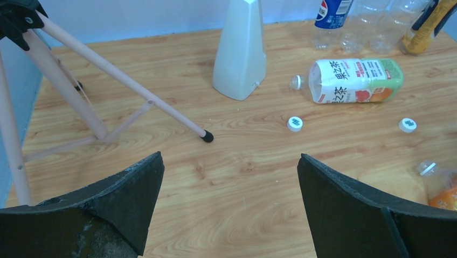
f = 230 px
Operator: Would the gripper have to move left or right to meet the stand leg located at 51,29?
Robot: left
Operator: Compute the lateral displacement of the white cap located at 296,122 from the center of the fingertips. Give it in m. Round it.
Robot: 0.13 right
Operator: How big is the gap between the gripper tips and the orange label? Give it in m. Round it. Number only.
Robot: 0.45
